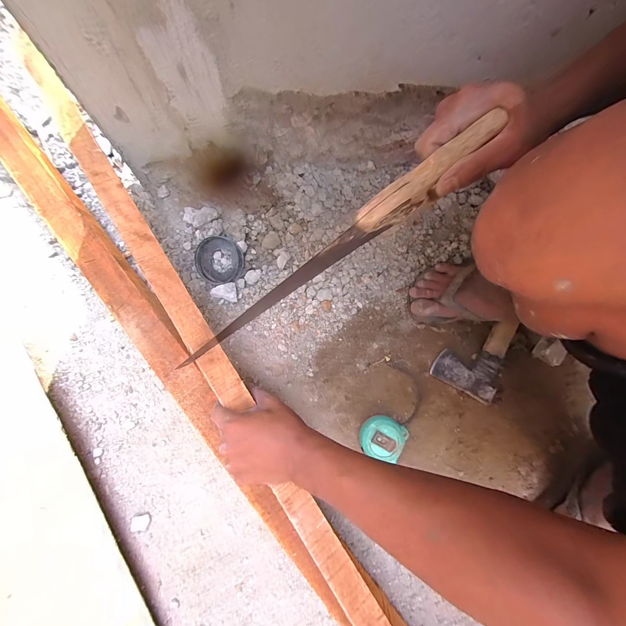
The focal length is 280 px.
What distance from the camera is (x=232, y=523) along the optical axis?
0.43 meters

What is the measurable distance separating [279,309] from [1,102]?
0.73 m

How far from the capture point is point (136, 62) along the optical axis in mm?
310

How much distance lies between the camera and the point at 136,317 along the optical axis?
1.433ft

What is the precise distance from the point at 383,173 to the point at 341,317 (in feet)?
0.98

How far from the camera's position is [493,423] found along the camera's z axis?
459 millimetres

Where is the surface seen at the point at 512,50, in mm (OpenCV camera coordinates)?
(239, -315, 332)

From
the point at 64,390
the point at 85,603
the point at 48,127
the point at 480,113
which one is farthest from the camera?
the point at 48,127

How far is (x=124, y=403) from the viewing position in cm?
47.0

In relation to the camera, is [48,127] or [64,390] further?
[48,127]

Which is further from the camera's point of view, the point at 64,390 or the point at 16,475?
the point at 64,390

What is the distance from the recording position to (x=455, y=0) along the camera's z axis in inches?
11.05

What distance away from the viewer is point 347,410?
45.1 centimetres

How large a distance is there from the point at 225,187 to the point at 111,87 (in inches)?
8.33

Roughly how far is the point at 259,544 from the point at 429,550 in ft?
1.11

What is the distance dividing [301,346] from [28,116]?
769 mm

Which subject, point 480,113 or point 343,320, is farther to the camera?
point 343,320

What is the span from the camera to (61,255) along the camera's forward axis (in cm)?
51.3

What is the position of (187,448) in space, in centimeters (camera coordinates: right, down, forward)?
(-20.6, 22.3, 45.4)

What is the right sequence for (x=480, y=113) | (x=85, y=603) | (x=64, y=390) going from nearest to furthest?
(x=480, y=113) < (x=85, y=603) < (x=64, y=390)

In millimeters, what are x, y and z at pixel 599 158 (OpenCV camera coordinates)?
(114, -61, 110)

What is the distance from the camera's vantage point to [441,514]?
0.20 metres

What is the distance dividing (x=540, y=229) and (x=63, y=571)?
63.1 centimetres
